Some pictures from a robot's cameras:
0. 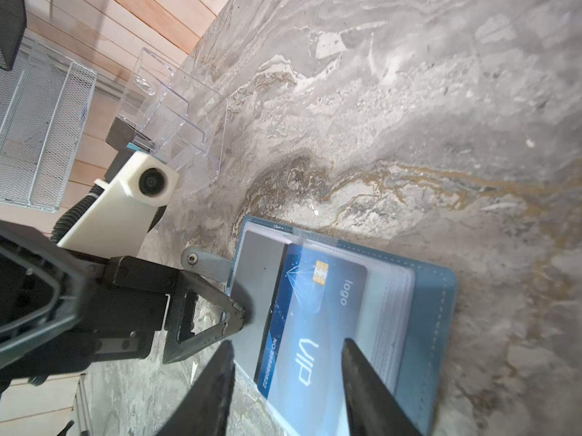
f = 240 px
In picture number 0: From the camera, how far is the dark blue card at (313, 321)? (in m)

0.132 metres.

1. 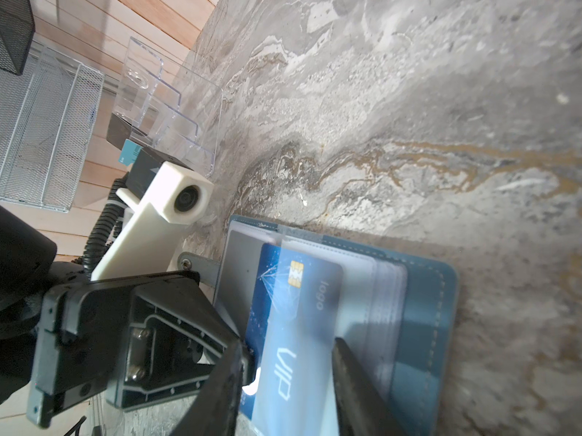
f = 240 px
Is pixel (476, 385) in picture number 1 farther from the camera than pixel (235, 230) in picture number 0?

Nope.

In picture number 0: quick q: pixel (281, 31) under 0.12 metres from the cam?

Nope.

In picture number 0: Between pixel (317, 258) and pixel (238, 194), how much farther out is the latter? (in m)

0.102 metres.

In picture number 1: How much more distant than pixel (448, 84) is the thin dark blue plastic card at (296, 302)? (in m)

0.023 metres.

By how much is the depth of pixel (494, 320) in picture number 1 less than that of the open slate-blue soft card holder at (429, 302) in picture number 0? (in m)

0.028 metres.

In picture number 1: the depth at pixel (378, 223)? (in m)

0.107 metres.

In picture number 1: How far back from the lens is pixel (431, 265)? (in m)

0.084 metres.

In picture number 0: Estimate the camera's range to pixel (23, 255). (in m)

0.101 metres.

